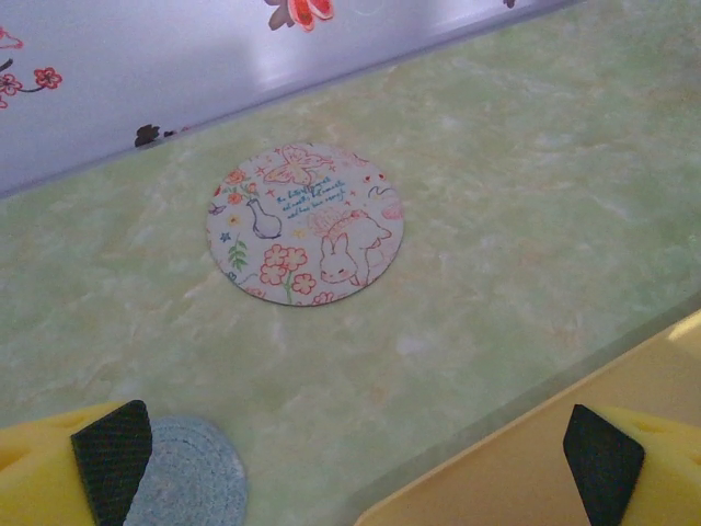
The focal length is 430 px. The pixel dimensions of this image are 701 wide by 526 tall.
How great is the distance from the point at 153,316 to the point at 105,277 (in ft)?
0.202

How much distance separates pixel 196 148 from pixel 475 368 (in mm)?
340

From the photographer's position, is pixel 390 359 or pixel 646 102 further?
pixel 646 102

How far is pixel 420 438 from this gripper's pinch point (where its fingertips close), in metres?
0.214

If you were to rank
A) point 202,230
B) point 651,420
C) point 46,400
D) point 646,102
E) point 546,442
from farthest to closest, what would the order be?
point 646,102, point 202,230, point 46,400, point 546,442, point 651,420

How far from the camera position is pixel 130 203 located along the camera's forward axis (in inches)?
15.87

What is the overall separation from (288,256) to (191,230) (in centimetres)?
9.5

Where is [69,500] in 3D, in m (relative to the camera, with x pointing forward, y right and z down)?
(0.075, -0.049, 0.042)

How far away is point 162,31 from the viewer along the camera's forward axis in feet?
1.297

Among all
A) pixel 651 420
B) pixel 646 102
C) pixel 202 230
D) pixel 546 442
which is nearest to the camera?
pixel 651 420

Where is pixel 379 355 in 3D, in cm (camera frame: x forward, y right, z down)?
(31.6, 2.1, 6.8)

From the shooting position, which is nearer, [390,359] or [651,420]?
[651,420]

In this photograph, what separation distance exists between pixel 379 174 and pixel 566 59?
288 mm

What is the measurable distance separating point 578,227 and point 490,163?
0.100m

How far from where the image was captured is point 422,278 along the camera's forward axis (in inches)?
13.74

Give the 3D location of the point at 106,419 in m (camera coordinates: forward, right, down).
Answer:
(0.084, -0.048, 0.031)

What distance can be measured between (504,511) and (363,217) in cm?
24.3

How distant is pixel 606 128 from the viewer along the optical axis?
1.430 ft

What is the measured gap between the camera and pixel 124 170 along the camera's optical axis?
16.78 inches

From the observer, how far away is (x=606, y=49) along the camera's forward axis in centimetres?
50.8

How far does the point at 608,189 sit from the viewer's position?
39.4 cm

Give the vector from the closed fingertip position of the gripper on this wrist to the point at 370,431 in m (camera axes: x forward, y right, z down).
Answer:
(0.193, 0.012, 0.083)

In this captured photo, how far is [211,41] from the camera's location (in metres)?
0.422

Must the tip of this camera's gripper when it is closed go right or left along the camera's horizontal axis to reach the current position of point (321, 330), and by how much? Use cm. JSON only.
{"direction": "left", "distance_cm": 2.3}

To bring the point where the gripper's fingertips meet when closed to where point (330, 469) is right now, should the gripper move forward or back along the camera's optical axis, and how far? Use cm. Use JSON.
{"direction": "forward", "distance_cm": 18.1}

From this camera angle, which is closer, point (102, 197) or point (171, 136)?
point (102, 197)

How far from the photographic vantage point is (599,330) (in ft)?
1.053
